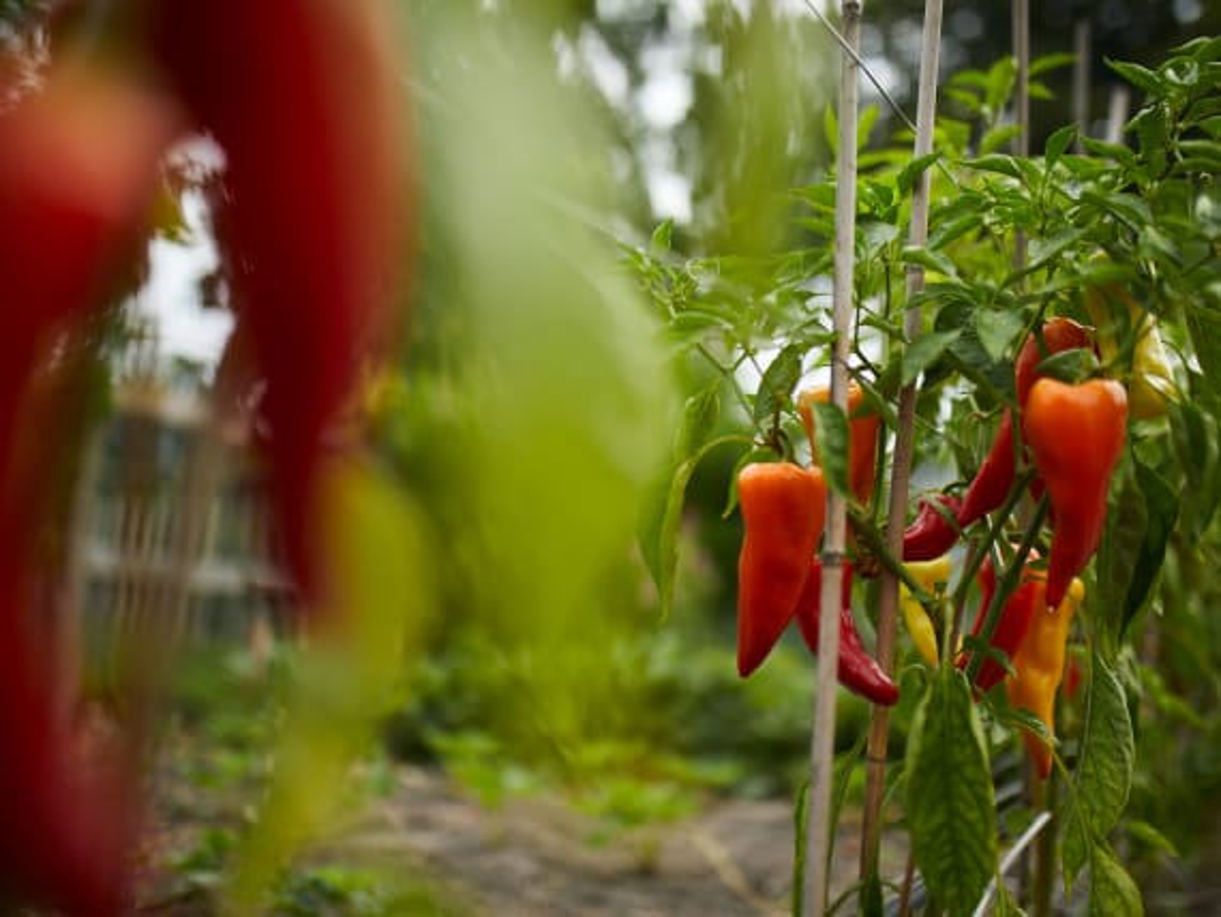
Distance of the yellow pepper at <1044, 671> from the lens (inches)? 44.3 in
how far between the red chili pepper at <1076, 465> and the dark green leaf at <1099, 768>
I need it in inches. 8.0 in
Determine the length of the red chili pepper at <1076, 465>. I need it in inches. 3.8 in
How far from the camera would you say the red chili pepper at <1076, 465> is (inches)? 34.6 in
Length of the dark green leaf at <1099, 768> (inches)? 4.0 in
